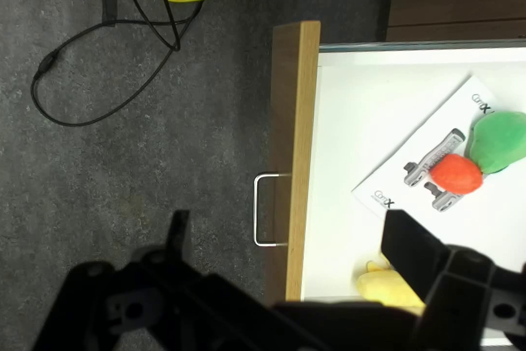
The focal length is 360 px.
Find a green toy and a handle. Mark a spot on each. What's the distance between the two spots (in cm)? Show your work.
Green toy: at (498, 135), depth: about 44.4 cm
Handle: at (269, 174), depth: about 44.9 cm
Difference across the image: about 28.8 cm
Depth difference = 44.9 - 44.4 = 0.5 cm
Total distance = sqrt(difference across the image^2 + depth difference^2) = sqrt(28.8^2 + 0.5^2) = 28.8 cm
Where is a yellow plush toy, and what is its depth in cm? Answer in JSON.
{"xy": [384, 288], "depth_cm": 52.0}
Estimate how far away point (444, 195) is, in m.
0.507
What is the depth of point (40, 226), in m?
1.355
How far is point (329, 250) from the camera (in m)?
0.539
